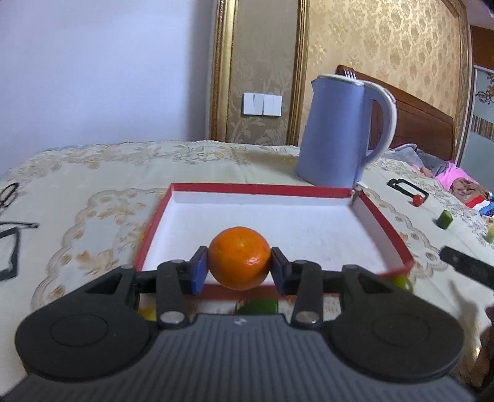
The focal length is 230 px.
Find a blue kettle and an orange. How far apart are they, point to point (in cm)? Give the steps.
Blue kettle: pixel (333, 156), depth: about 42.2 cm
Orange: pixel (239, 254), depth: about 13.1 cm
Gap in the image plane: about 21.3 cm
Depth gap = 42.2 - 13.1 = 29.1 cm
Straight-line distance = sqrt(gap in the image plane^2 + depth gap^2) = sqrt(21.3^2 + 29.1^2) = 36.1 cm
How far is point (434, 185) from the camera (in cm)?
55.1
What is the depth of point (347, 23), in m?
0.860
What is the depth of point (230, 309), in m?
0.198
